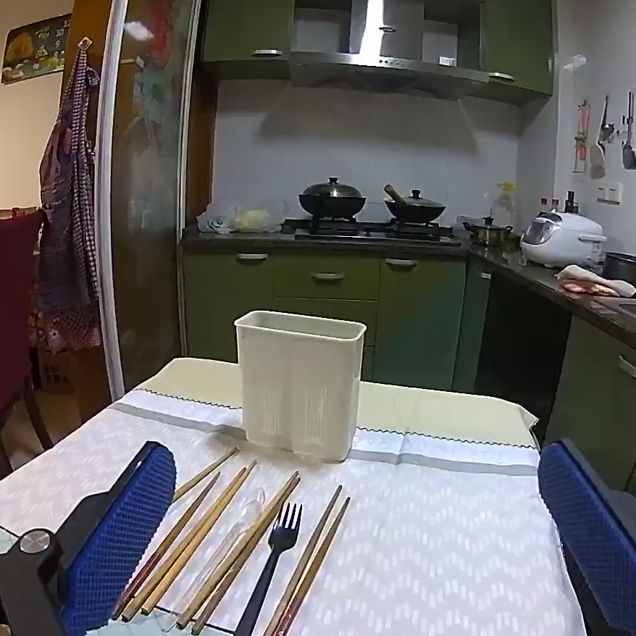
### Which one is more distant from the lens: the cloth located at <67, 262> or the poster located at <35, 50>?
The poster

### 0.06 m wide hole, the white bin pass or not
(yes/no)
No

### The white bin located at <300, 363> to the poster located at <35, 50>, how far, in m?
3.00 m

